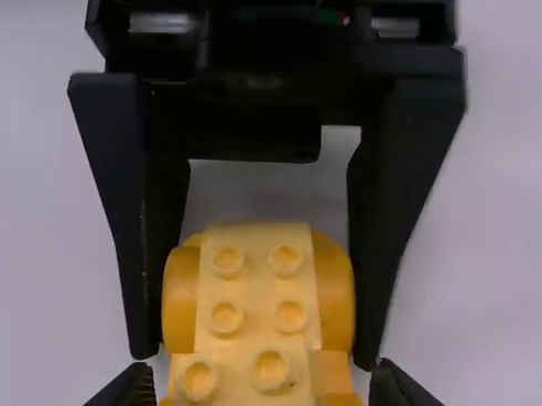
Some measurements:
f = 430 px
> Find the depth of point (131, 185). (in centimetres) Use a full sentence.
The z-distance from the camera to point (131, 185) is 11.2 cm.
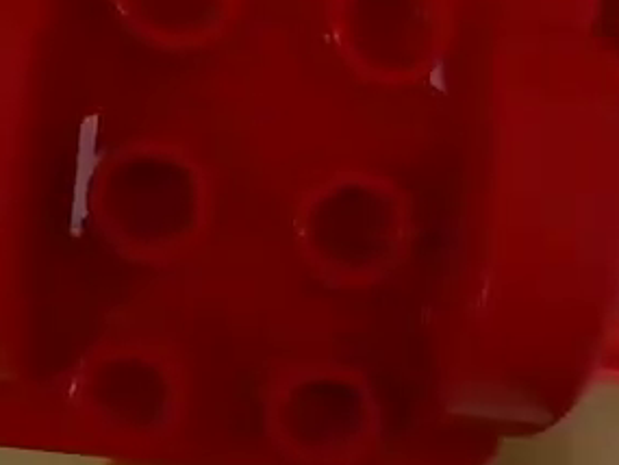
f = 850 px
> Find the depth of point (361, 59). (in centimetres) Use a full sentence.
The z-distance from the camera to point (361, 59) is 6.1 cm.
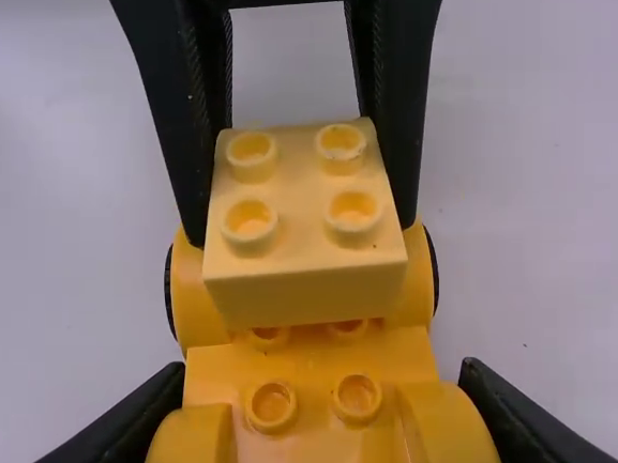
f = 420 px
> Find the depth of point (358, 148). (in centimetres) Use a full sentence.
The z-distance from the camera to point (358, 148) is 7.8 cm.
